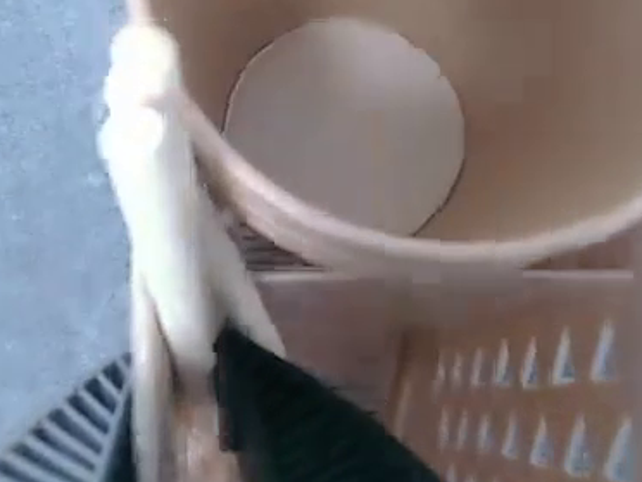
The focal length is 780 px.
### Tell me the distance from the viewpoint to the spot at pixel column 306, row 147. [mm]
220

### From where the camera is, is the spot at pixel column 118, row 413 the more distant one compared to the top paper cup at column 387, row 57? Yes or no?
no

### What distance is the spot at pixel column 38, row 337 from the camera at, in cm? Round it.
23

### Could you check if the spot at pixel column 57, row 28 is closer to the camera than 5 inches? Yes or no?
no

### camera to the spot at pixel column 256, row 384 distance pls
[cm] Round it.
11

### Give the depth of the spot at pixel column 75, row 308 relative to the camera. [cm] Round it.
23

